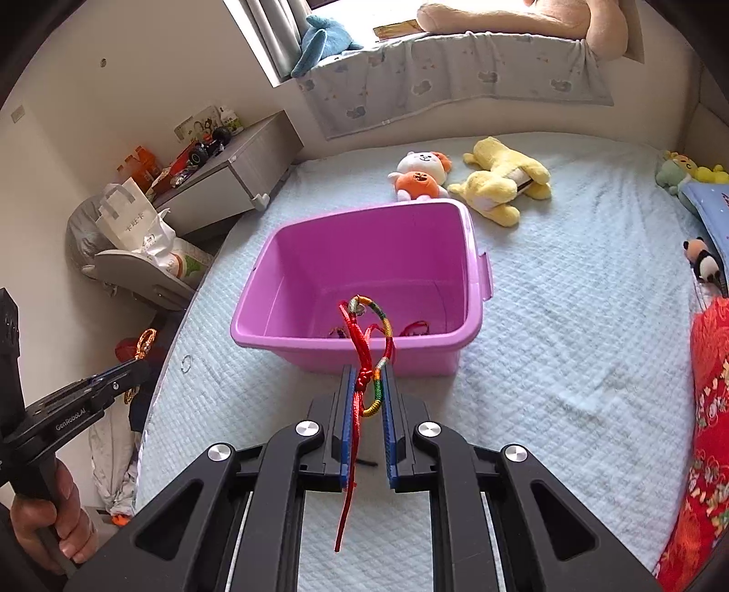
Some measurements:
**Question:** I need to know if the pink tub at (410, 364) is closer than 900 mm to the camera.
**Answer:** Yep.

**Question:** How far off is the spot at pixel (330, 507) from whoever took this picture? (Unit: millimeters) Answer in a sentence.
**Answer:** The scene depth at the spot at pixel (330, 507) is 381 mm.

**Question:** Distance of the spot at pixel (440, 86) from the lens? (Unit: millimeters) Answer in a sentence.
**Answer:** Relative to the camera, the spot at pixel (440, 86) sits at a depth of 710 mm.

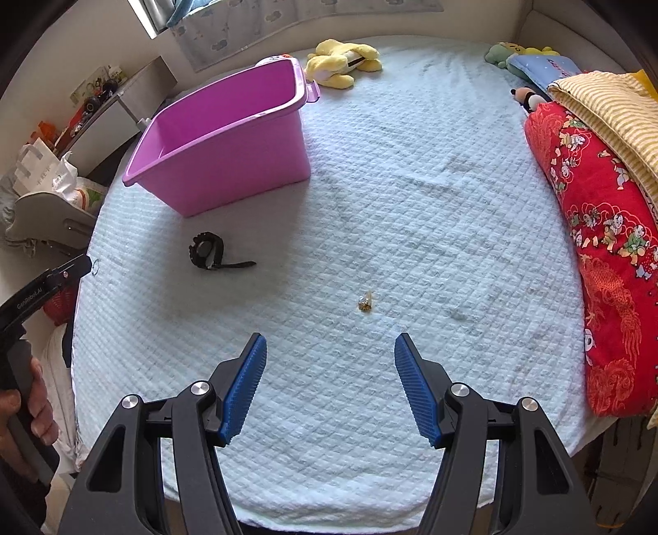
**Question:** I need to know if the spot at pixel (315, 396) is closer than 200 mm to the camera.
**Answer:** Nope.

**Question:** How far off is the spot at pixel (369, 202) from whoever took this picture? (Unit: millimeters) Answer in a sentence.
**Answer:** The scene depth at the spot at pixel (369, 202) is 423 mm.

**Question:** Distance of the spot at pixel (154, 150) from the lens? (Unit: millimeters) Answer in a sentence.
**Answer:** Relative to the camera, the spot at pixel (154, 150) sits at a depth of 399 mm.

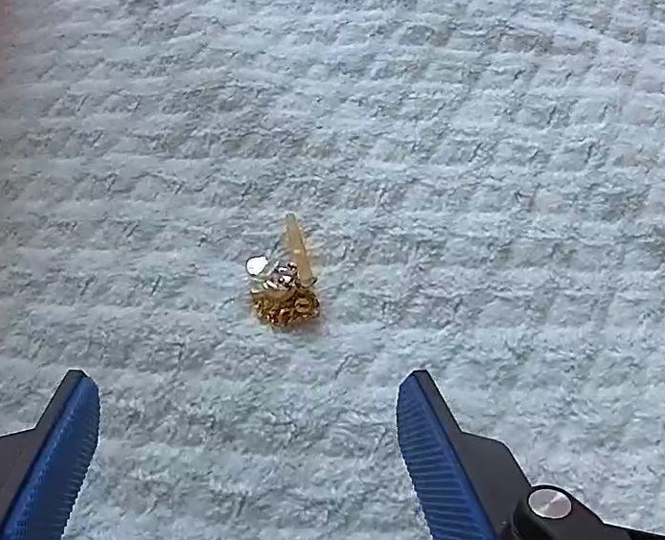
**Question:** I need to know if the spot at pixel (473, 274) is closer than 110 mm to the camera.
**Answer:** Nope.

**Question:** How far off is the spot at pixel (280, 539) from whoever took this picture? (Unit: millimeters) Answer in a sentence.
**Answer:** The scene depth at the spot at pixel (280, 539) is 139 mm.

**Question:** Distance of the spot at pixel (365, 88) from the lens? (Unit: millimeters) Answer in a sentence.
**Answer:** Relative to the camera, the spot at pixel (365, 88) sits at a depth of 205 mm.

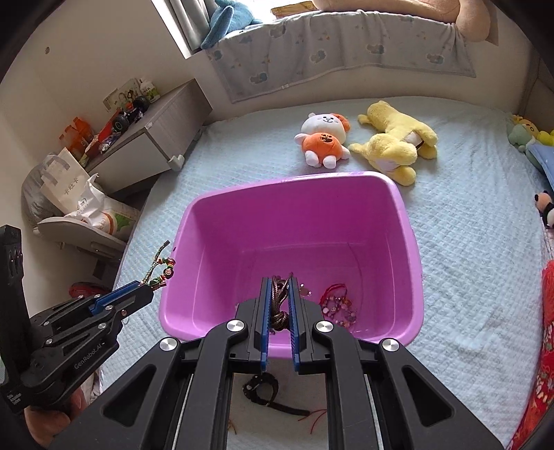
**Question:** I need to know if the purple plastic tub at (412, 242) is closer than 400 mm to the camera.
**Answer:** Yep.

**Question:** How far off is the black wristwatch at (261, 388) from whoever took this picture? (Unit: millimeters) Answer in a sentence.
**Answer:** The scene depth at the black wristwatch at (261, 388) is 343 mm.

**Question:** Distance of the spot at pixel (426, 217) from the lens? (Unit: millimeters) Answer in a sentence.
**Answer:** Relative to the camera, the spot at pixel (426, 217) sits at a depth of 412 mm.

